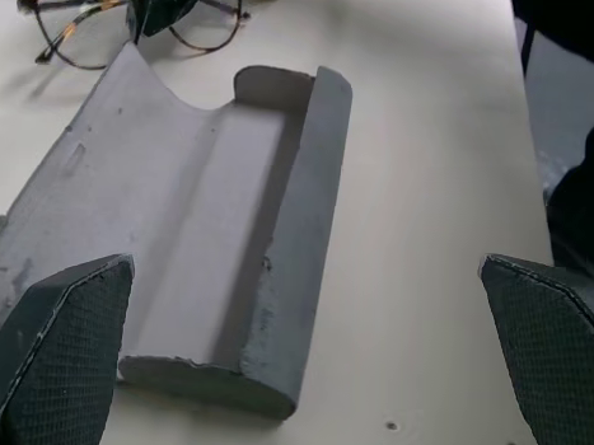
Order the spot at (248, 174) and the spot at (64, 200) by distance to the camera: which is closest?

the spot at (64, 200)

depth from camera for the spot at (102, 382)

8.1 cm

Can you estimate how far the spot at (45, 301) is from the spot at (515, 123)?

24.3 cm

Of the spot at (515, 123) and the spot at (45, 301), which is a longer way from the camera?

the spot at (515, 123)

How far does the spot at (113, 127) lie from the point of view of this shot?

22.5 cm

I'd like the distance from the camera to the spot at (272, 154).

24.3 cm

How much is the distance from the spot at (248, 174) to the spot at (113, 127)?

6.5 cm

